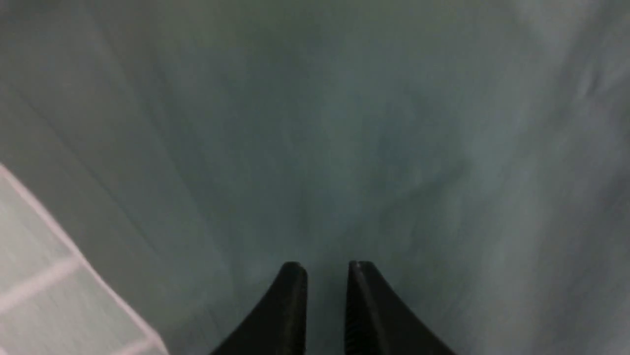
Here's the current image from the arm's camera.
1. please estimate depth for the surface at (x=92, y=52)
In cm, please. Answer in a sentence.
Along the camera's viewing axis, the surface at (x=92, y=52) is 12.8cm out.
2. What distance separates the surface at (x=119, y=158) from the surface at (x=365, y=315)? In cm, please. Answer in a sentence.
Measured in 3D, the distance from the surface at (x=119, y=158) to the surface at (x=365, y=315) is 9.0cm.
3. For this image, determine the depth of the surface at (x=119, y=158). In cm, please. Answer in a sentence.
From the lens, the surface at (x=119, y=158) is about 13.5cm away.
4. At what distance from the camera does the surface at (x=155, y=299) appear? In cm, please. Answer in a sentence.
Looking through the camera, the surface at (x=155, y=299) is about 14.9cm away.
5. what depth is the surface at (x=365, y=315) at
In cm, please. Answer in a sentence.
In this image, the depth of the surface at (x=365, y=315) is roughly 8.8cm.
6. Tell me the distance between the surface at (x=303, y=143) and the surface at (x=155, y=299). In cm, please. Answer in a sentence.
The actual distance between the surface at (x=303, y=143) and the surface at (x=155, y=299) is close to 7.3cm.
7. Can you estimate how far the surface at (x=361, y=331) is from the surface at (x=92, y=52)? In cm, please. Answer in a sentence.
Measured point to point, the surface at (x=92, y=52) and the surface at (x=361, y=331) are 10.7cm apart.
